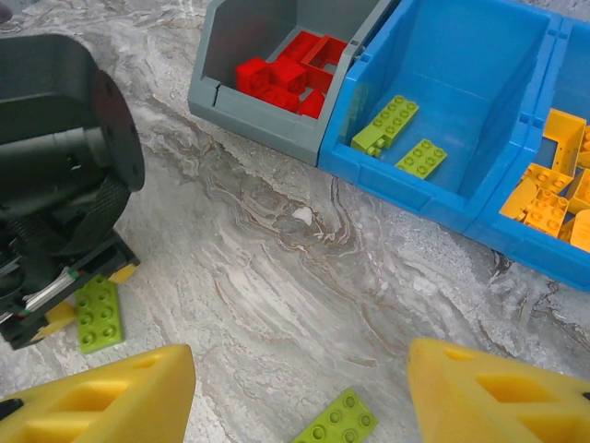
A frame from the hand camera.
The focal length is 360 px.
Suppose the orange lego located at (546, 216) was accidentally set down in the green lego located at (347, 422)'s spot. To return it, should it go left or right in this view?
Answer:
Right
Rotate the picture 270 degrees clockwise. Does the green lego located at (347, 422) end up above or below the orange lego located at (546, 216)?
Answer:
Below
